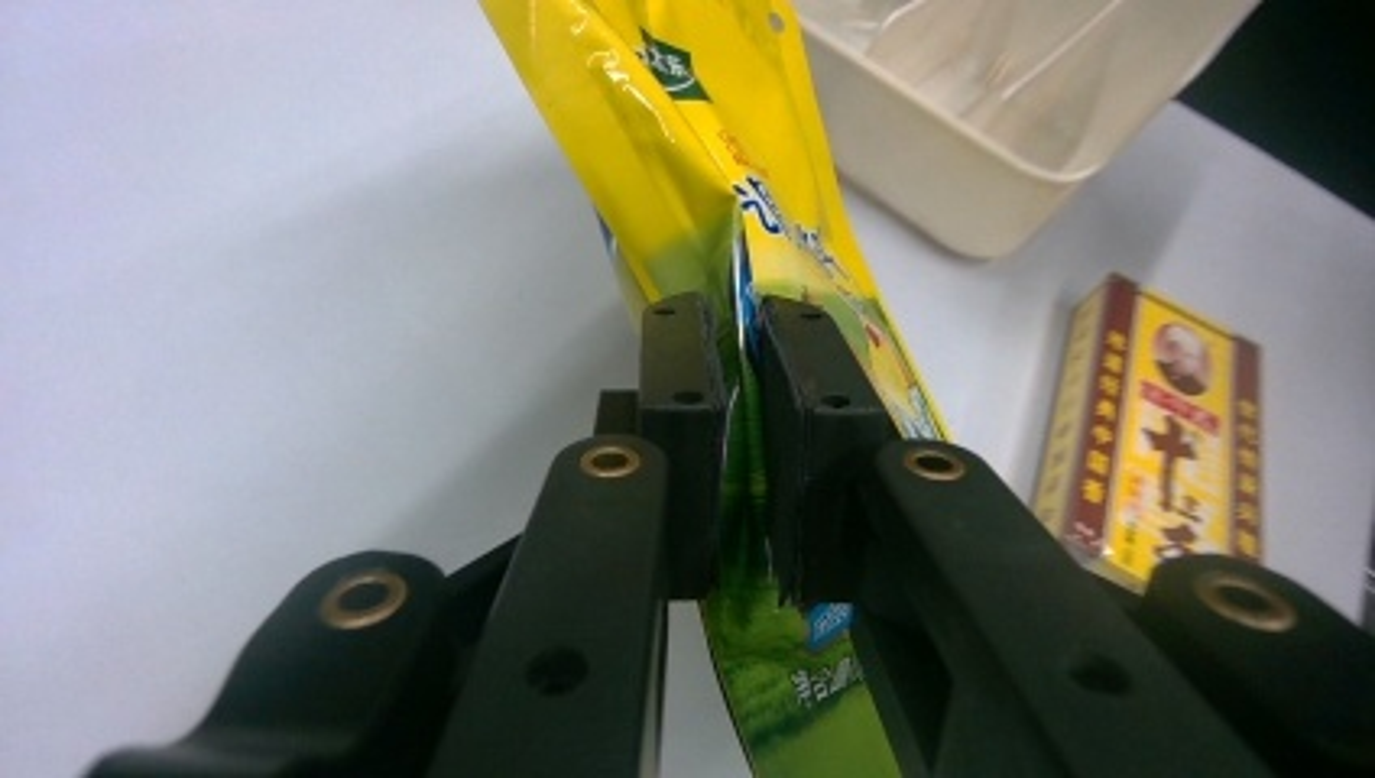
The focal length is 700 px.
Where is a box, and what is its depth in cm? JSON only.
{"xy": [1149, 491], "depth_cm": 20.5}
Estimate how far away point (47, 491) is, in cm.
16.2
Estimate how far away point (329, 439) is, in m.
0.184
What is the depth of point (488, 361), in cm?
20.7
